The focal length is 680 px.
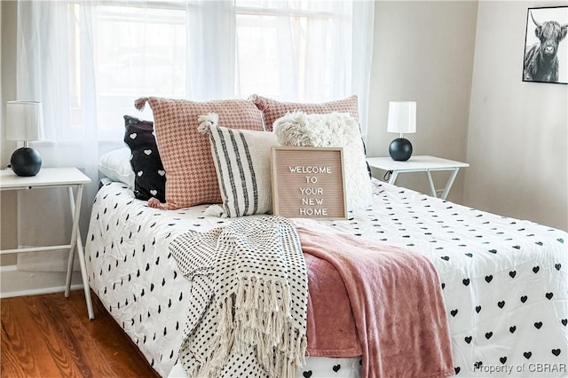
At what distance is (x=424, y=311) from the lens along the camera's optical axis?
2.05 meters

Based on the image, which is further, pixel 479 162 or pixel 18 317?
pixel 479 162

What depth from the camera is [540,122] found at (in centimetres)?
410

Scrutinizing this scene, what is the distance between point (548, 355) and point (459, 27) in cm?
262

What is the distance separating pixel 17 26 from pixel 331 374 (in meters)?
2.18

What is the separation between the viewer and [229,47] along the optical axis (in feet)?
11.5

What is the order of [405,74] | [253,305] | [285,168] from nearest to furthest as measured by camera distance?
1. [253,305]
2. [285,168]
3. [405,74]

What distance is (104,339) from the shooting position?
2865 mm

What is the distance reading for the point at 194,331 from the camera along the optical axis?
6.42ft

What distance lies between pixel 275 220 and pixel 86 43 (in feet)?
4.59

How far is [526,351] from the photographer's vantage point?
231 centimetres

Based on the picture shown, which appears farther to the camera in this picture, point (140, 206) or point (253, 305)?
point (140, 206)

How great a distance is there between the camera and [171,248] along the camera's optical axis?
88.0 inches

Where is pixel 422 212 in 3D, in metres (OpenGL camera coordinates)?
(0.58, -0.10, -2.85)

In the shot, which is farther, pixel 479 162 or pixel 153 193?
pixel 479 162

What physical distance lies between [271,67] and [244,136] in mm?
1018

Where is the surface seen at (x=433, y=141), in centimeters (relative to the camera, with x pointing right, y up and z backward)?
(99, 32, -449)

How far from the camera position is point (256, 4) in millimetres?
3615

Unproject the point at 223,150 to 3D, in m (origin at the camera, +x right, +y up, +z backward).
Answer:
(-0.25, 0.16, -2.75)

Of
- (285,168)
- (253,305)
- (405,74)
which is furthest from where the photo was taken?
(405,74)

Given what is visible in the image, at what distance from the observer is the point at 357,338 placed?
6.30ft

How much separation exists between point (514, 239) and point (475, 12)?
2474 millimetres

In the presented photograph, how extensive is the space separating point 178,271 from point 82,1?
1.62 metres
